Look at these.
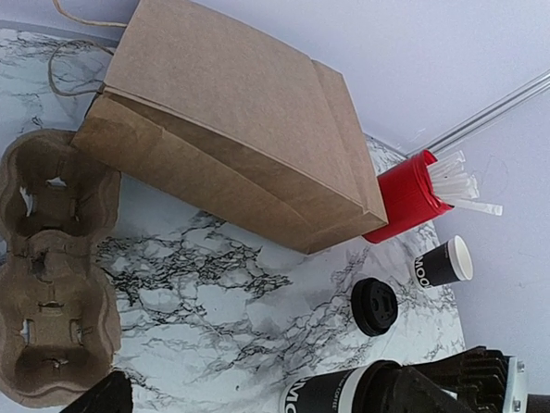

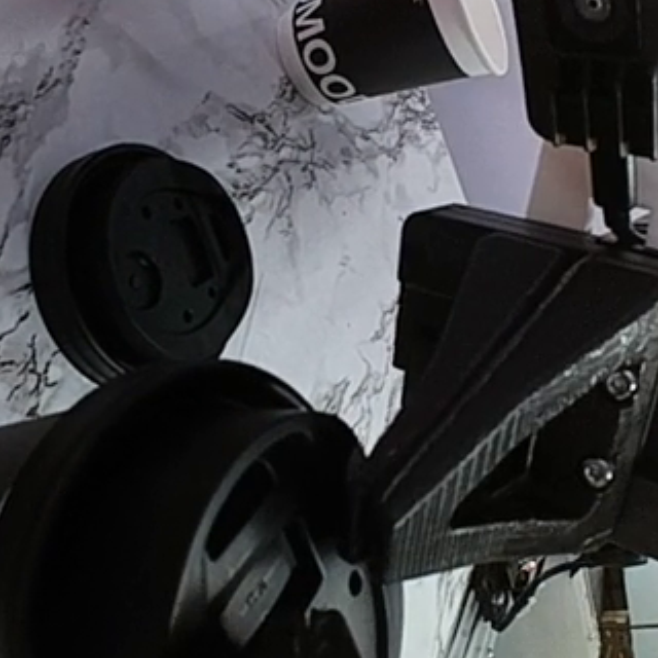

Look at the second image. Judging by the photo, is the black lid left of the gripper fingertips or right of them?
left

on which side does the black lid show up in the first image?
right

